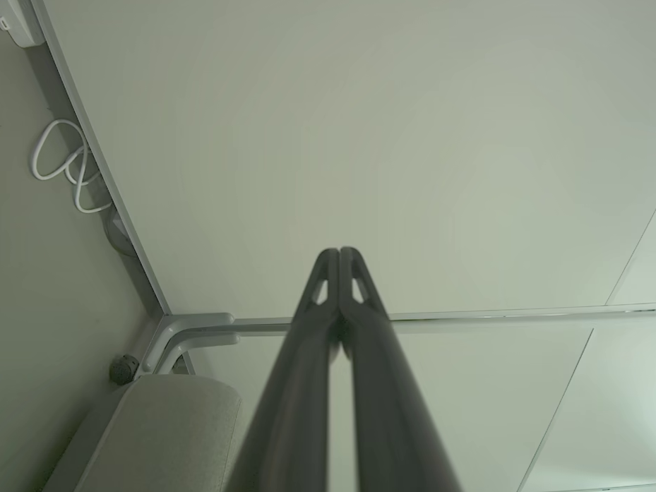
The depth of the point at (x=308, y=111) is 63.0 cm.
For the point at (x=645, y=399) versus the point at (x=281, y=303), the deeper object is the point at (x=645, y=399).
In the comparison between the point at (x=160, y=367) and the point at (x=98, y=282), the closer to the camera is the point at (x=98, y=282).
The straight-line distance between the point at (x=308, y=111) and the point at (x=645, y=399) is 139.3 cm.
The distance from the camera to the point at (x=126, y=200) is 75.3 cm.
A straight line from the point at (x=580, y=407) to the point at (x=98, y=282) would be 145.6 cm long.
The point at (x=580, y=407) lies at roughly 109.1 cm from the camera.
